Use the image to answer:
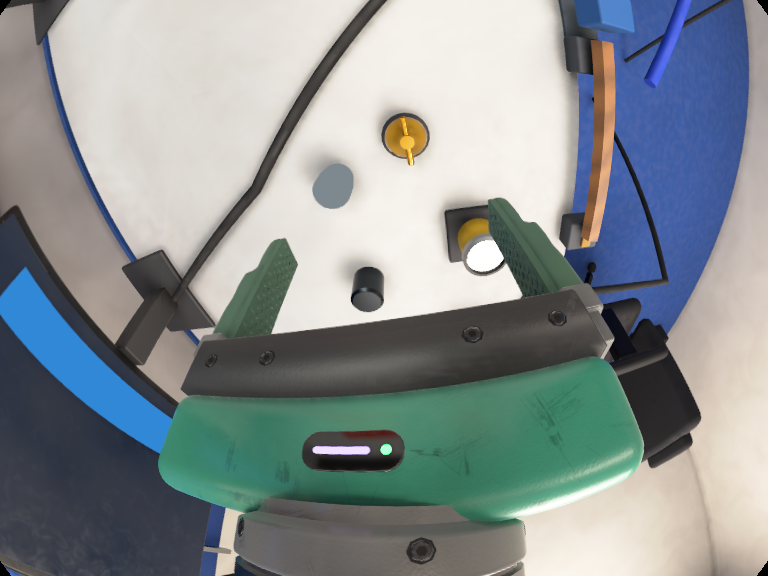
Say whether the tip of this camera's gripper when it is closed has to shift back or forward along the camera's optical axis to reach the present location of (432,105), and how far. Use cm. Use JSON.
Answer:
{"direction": "forward", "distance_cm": 14.4}

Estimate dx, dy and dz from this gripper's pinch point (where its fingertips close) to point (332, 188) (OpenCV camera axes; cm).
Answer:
(-6.0, -8.3, 15.6)

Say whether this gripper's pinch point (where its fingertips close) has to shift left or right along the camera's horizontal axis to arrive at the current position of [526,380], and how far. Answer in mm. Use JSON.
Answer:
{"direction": "right", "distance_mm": 26}

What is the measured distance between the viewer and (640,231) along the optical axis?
114.9cm

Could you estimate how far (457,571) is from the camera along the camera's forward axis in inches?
0.93

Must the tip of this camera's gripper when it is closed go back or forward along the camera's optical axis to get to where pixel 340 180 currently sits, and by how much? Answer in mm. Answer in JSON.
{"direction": "forward", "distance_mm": 162}

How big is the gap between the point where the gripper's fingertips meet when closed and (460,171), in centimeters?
25.9

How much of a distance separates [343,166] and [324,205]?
0.071 meters

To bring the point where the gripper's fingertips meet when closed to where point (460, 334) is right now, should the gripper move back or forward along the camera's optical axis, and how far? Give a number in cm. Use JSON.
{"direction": "back", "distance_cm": 9.0}

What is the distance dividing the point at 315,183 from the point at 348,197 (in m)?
0.044

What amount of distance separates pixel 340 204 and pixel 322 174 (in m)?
0.043

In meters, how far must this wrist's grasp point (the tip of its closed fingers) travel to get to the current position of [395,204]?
0.254

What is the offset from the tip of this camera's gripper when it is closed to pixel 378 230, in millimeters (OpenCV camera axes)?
(-9, -55, 266)

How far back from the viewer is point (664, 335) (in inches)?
62.68

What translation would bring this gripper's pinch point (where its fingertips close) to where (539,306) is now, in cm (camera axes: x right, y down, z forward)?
(3.6, 3.4, -8.9)

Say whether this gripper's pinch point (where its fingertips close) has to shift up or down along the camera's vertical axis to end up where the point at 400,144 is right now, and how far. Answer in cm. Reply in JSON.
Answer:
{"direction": "up", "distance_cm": 12.9}

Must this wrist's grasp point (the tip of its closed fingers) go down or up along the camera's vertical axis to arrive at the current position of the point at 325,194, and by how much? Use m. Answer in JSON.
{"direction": "up", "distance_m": 0.074}

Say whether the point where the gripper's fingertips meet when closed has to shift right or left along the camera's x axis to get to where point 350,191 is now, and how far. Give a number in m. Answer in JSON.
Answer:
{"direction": "left", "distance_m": 0.041}

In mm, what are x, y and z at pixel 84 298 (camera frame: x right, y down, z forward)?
(-1567, 55, 888)

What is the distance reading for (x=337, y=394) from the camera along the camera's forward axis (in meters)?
0.057
